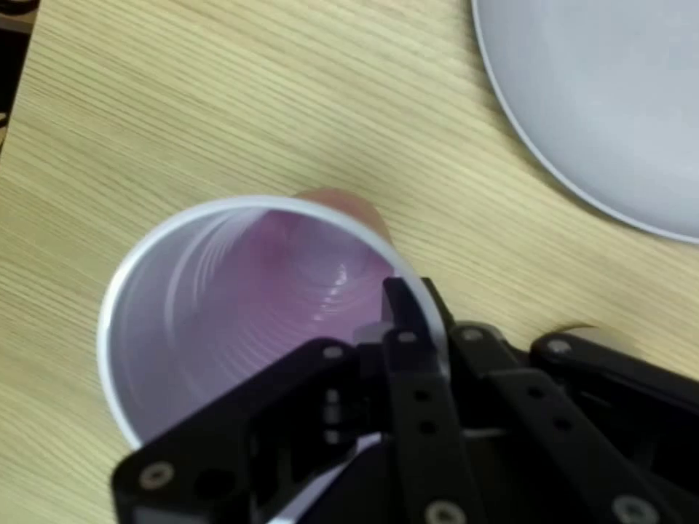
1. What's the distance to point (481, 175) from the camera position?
About 28.5 cm
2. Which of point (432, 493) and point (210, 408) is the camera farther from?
Point (210, 408)
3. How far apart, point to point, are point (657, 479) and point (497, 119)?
About 22.0 cm
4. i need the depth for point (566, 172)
About 27.3 cm
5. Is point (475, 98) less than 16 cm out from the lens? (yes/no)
No
